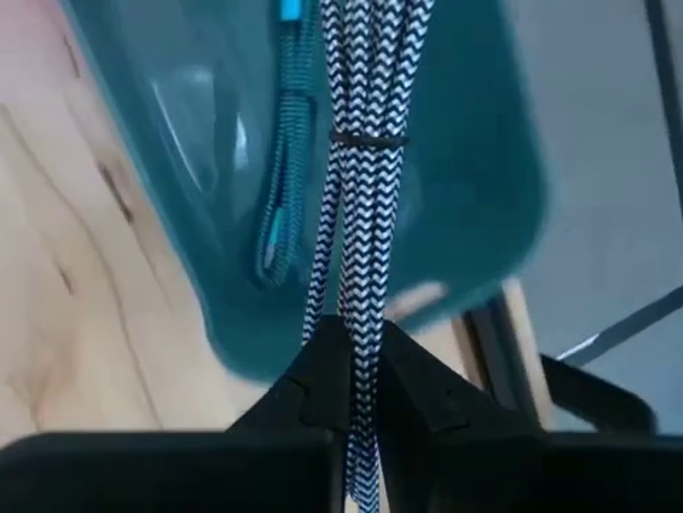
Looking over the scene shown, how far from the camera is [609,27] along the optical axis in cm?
144.7

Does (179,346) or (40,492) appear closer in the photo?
(40,492)

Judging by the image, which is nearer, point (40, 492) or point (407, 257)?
point (40, 492)

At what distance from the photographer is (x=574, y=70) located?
1413 millimetres

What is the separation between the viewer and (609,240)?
5.015 feet

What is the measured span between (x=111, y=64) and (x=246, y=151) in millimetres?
66

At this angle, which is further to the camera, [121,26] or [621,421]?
[621,421]

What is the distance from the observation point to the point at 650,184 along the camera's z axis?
1572mm

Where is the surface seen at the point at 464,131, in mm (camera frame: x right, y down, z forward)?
(52, -53, 201)

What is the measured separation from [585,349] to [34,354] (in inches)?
64.84

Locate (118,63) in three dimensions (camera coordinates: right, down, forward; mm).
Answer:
(-94, -81, 190)

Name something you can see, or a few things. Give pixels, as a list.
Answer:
- black-and-white cable (350,214)

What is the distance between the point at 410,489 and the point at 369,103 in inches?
2.48

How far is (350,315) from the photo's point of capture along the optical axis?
0.089 m

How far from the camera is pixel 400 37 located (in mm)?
80

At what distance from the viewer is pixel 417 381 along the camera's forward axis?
7.4cm

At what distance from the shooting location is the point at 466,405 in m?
0.066

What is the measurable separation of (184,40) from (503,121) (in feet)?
0.464
